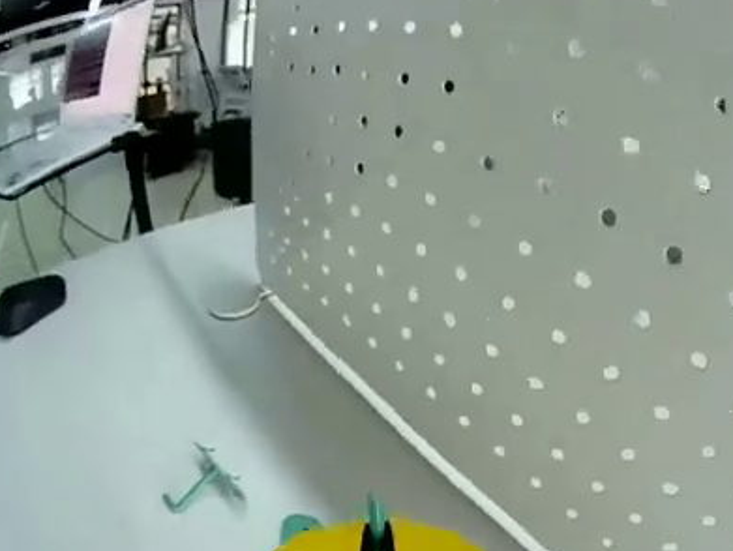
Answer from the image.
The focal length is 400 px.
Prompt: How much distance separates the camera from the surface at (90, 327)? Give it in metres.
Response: 0.307 metres

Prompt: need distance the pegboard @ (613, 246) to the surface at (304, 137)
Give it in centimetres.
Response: 19.3 centimetres

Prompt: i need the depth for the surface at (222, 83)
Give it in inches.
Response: 156.6 inches

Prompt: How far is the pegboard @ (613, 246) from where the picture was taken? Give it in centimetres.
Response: 11.6 centimetres

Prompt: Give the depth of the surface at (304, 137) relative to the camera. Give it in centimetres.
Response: 24.3 centimetres

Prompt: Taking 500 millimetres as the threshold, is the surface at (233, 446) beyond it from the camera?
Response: no

